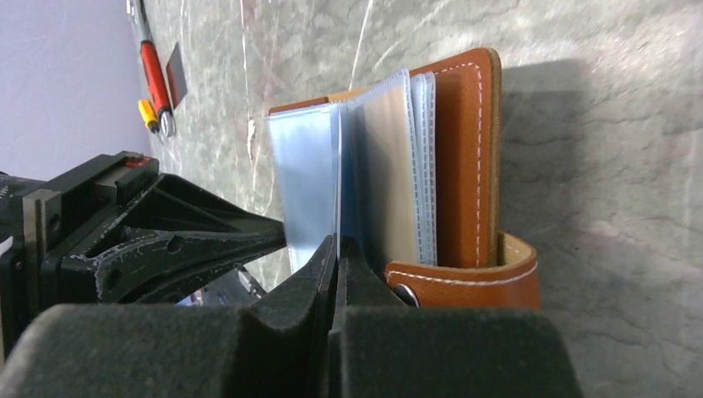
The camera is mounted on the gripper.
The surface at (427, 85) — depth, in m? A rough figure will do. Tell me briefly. From the lens, the surface at (427, 85) is about 0.09 m away.
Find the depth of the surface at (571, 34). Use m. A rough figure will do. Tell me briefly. The surface at (571, 34) lies at roughly 0.09 m from the camera.
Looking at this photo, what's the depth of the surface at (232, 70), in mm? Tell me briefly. The surface at (232, 70) appears at a camera distance of 270 mm.
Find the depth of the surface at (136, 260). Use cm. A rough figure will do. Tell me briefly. From where the picture was taken, the surface at (136, 260) is about 14 cm away.
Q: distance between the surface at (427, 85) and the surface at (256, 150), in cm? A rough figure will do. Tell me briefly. The distance separating the surface at (427, 85) and the surface at (256, 150) is roughly 19 cm.
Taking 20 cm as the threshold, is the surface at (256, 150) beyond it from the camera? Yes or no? Yes
